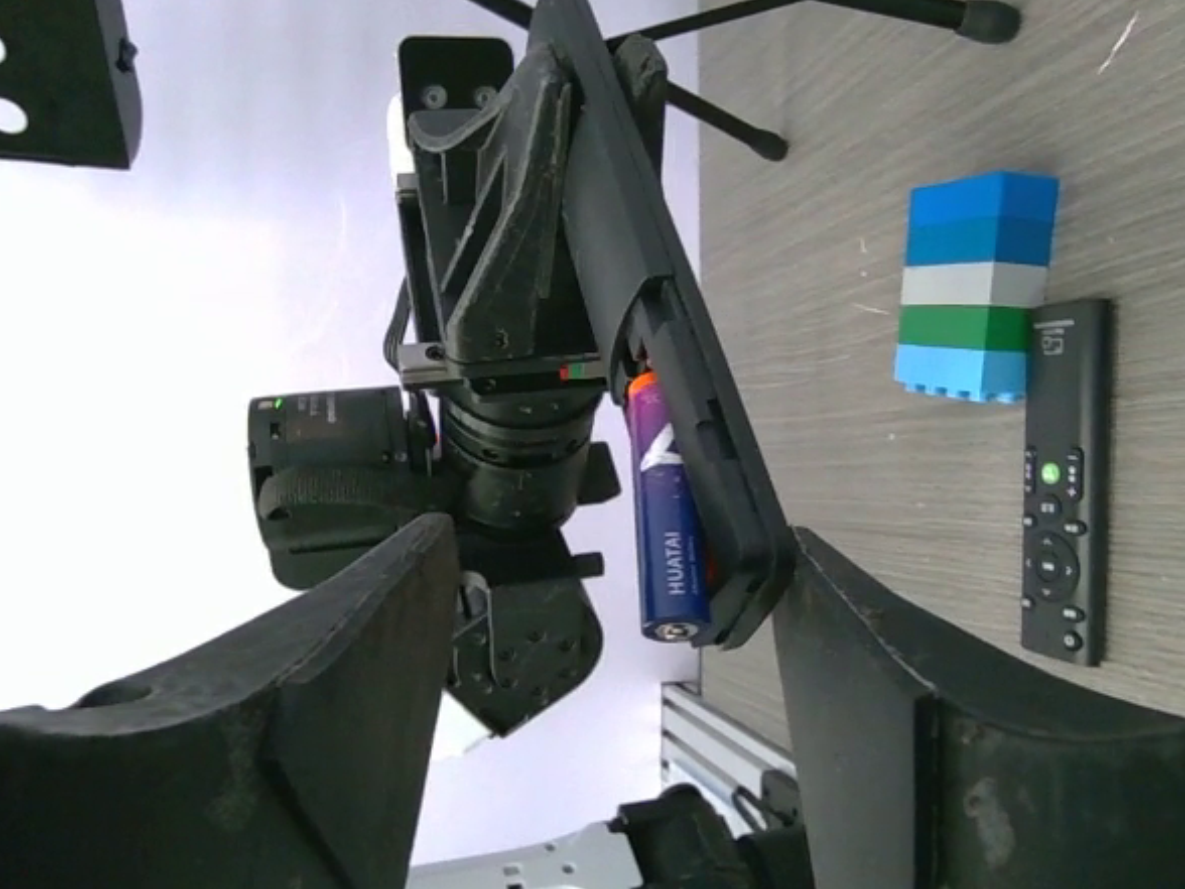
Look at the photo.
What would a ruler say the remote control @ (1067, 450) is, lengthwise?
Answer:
0.150m
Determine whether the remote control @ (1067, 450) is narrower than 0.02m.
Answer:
no
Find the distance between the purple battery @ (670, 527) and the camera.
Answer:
0.133m
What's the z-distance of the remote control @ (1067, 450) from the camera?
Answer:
0.362m
